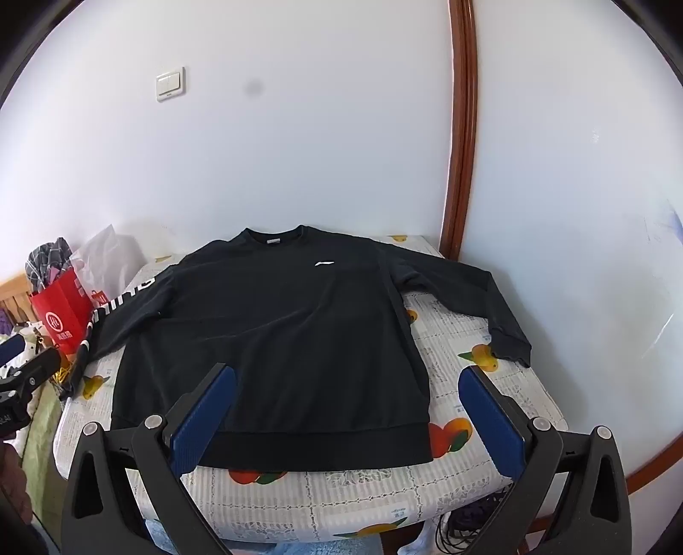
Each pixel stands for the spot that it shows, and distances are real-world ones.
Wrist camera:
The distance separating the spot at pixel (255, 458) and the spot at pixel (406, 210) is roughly 0.69 metres.
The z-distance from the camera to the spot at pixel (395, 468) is 0.24 metres.
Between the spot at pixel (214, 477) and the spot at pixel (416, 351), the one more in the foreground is the spot at pixel (214, 477).
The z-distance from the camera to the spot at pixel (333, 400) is 0.31 metres.
